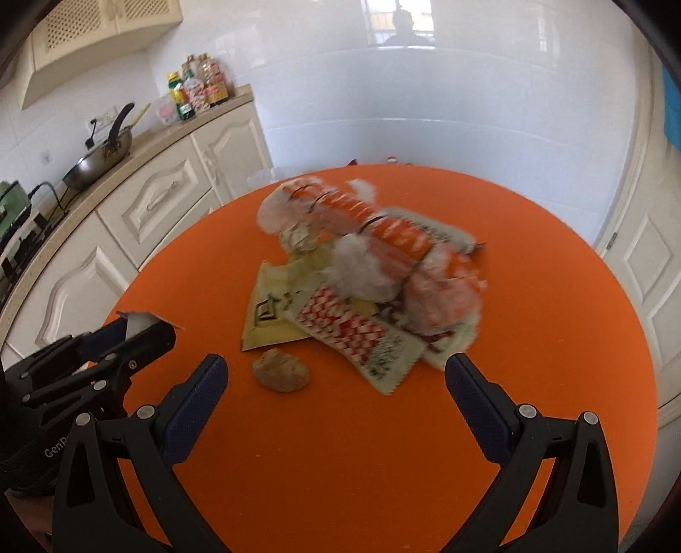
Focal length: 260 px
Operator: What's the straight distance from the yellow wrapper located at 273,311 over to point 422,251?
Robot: approx. 4.2 inches
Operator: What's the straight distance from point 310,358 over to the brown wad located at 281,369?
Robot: approx. 0.8 inches
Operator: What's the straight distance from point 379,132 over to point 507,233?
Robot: approx. 35.4 inches
